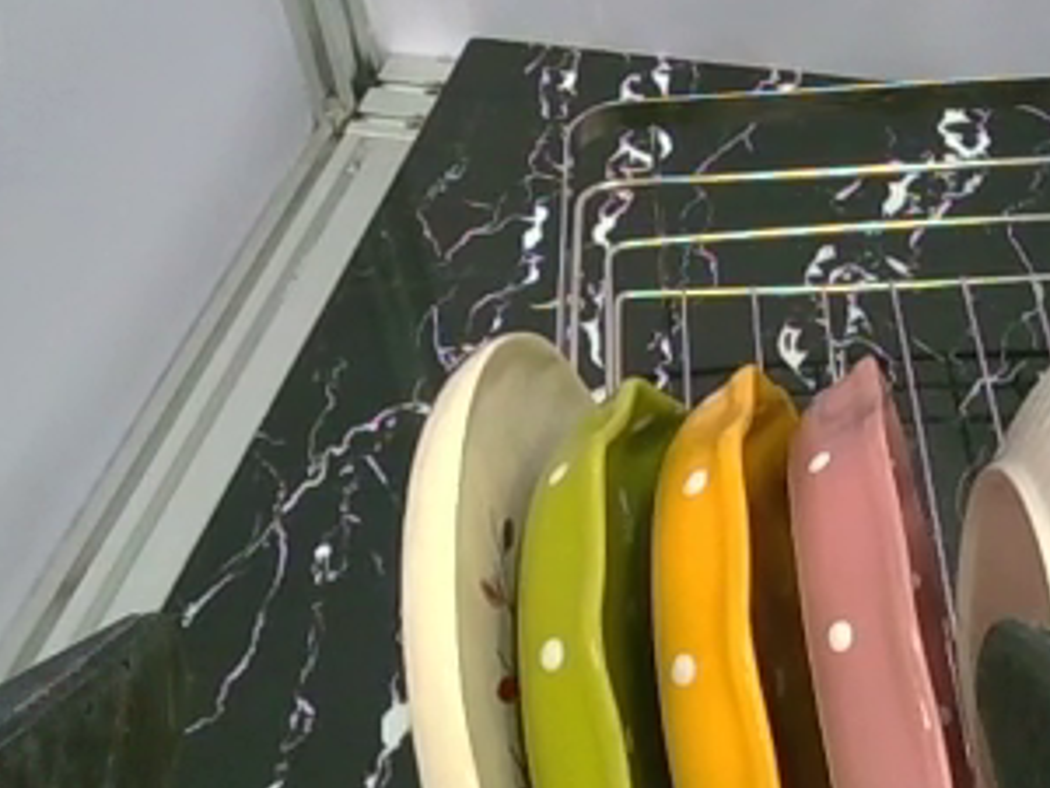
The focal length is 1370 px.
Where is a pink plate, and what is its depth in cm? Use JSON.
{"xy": [873, 604], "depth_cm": 28.7}
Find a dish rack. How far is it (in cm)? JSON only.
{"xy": [726, 243], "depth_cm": 63.8}
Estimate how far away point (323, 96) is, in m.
0.755
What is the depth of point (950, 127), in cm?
67.7
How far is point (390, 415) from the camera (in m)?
0.589
